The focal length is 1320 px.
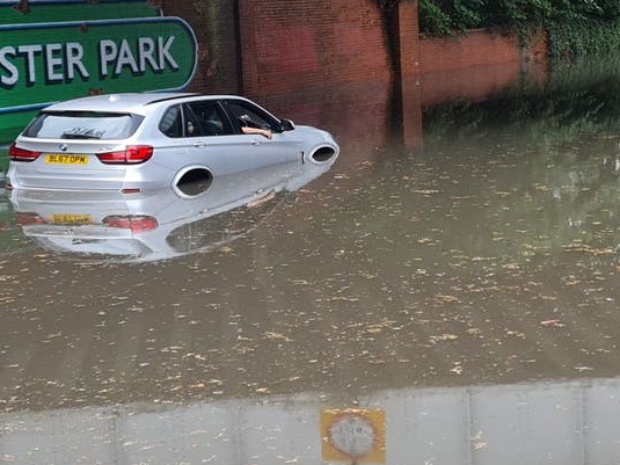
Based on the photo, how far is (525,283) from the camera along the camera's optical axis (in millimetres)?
10965

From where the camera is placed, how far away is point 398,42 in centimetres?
3479

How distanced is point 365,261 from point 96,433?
15.9 feet

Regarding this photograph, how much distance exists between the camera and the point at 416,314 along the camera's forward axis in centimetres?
1006

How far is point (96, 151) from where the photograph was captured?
51.9 feet

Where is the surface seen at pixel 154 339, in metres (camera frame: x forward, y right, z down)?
(9.72, -1.11, 0.76)

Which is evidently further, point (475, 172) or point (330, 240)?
point (475, 172)

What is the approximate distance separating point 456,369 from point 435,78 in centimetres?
2828

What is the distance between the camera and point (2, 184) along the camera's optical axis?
18.2 meters

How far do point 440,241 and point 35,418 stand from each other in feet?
18.9

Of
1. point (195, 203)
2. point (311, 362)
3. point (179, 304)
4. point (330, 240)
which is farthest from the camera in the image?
point (195, 203)

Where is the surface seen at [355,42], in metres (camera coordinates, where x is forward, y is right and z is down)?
(33.26, 1.13, -4.80)

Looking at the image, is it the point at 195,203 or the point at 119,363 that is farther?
the point at 195,203

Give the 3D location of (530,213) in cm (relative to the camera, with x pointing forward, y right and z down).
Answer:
(1443, 242, -20)

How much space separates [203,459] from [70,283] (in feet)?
15.8

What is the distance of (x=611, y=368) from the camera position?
842cm

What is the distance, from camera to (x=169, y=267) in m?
12.2

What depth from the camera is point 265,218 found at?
48.1 feet

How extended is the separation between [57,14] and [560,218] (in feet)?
46.7

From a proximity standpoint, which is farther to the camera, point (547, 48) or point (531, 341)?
point (547, 48)

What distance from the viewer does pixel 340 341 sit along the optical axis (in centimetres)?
943

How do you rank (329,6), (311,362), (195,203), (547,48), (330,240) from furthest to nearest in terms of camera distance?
(547,48), (329,6), (195,203), (330,240), (311,362)

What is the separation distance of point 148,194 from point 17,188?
5.02 feet
